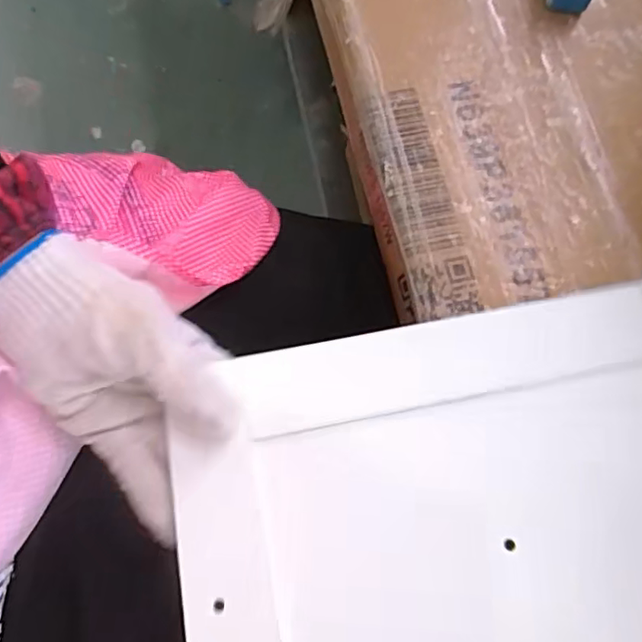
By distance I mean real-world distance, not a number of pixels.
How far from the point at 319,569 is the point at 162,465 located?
0.09 metres

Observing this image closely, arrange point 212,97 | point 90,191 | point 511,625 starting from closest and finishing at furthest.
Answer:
point 511,625
point 90,191
point 212,97

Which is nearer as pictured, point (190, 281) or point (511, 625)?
point (511, 625)

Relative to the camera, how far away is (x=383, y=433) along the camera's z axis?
28.9 cm

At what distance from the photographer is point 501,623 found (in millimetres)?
257

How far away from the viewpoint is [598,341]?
0.30 m

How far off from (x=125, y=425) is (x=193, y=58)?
42.70 inches

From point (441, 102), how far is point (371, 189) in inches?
2.52

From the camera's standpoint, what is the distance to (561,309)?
308 millimetres

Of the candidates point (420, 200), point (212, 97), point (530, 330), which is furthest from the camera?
point (212, 97)

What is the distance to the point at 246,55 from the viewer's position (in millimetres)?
1157

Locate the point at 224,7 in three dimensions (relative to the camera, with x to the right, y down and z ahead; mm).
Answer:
(-196, -634, 1184)

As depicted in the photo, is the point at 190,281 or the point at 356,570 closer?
the point at 356,570

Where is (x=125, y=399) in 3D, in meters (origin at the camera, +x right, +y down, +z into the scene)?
(-0.100, 0.040, 0.299)

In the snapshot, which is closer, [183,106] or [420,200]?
[420,200]

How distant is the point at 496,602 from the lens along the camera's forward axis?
260mm

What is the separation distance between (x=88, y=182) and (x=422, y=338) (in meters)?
0.24

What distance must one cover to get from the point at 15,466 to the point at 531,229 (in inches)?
11.67

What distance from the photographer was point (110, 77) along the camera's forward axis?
1211 mm

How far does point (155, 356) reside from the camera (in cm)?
27.3

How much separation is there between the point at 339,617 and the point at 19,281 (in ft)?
0.68

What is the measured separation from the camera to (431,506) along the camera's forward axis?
0.912ft

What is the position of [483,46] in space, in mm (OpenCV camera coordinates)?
(97, -165, 362)
